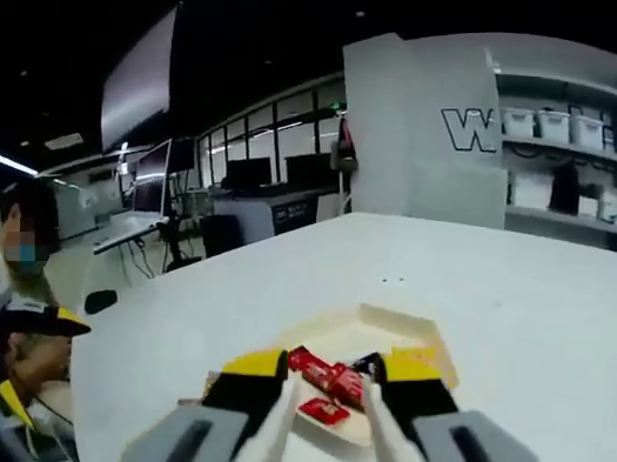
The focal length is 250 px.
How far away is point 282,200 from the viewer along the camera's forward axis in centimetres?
230.0

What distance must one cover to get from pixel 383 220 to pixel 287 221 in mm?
1465

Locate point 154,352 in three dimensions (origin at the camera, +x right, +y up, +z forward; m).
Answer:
(-0.241, -0.181, 0.290)

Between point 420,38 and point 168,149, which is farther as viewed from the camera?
point 420,38

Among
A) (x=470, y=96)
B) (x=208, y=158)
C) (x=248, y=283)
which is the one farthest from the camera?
(x=208, y=158)

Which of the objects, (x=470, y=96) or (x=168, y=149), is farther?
(x=470, y=96)

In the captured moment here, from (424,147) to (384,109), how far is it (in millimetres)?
577

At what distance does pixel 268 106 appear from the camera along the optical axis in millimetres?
4211

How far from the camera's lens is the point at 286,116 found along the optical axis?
3.978 m

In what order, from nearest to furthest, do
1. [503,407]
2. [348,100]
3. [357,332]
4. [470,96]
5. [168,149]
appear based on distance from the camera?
1. [503,407]
2. [357,332]
3. [168,149]
4. [470,96]
5. [348,100]

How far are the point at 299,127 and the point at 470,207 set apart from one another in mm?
3510

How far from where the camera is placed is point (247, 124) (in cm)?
467.6

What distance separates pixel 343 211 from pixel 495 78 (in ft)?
6.992

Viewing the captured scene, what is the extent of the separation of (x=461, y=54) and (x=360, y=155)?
1662 millimetres

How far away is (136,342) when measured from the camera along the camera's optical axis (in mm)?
306

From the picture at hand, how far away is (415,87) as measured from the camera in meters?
2.095

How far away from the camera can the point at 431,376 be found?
2.91 inches

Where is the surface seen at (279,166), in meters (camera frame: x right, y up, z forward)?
(-0.544, 1.176, 4.358)

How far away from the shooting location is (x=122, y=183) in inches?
183.64

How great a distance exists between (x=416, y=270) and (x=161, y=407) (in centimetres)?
53.5

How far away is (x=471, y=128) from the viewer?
6.182ft

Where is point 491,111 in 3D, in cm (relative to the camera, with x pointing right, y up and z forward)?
(174.6, 120.1, 168.4)
